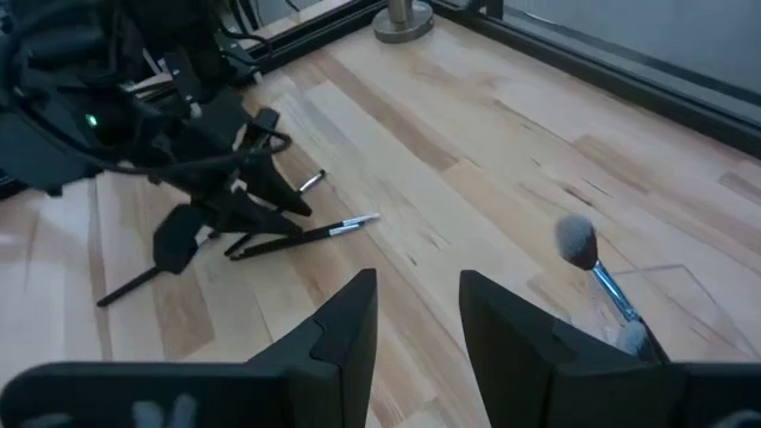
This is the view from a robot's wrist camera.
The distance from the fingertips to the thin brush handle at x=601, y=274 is 0.144m.
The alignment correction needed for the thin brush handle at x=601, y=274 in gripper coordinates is 0.107m to the right and 0.045m down.
